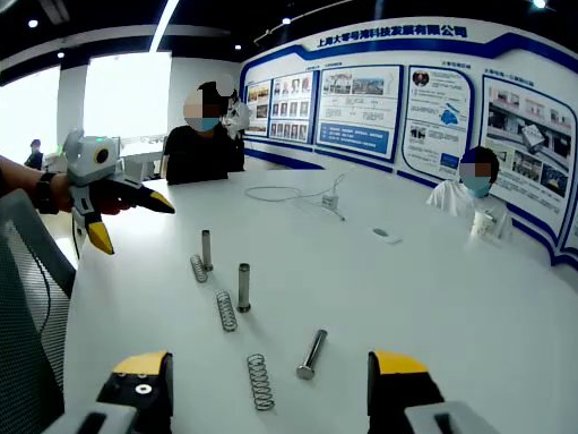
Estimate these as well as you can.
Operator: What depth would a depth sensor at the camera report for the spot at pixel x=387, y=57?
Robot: approx. 192 centimetres
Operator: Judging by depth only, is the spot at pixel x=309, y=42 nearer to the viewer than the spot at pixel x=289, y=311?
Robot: no
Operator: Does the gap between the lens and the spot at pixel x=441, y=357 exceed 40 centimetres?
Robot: no
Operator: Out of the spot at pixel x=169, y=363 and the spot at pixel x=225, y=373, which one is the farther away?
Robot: the spot at pixel x=225, y=373
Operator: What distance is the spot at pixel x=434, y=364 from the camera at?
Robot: approx. 19 centimetres
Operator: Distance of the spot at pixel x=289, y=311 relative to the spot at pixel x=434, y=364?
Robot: approx. 18 centimetres
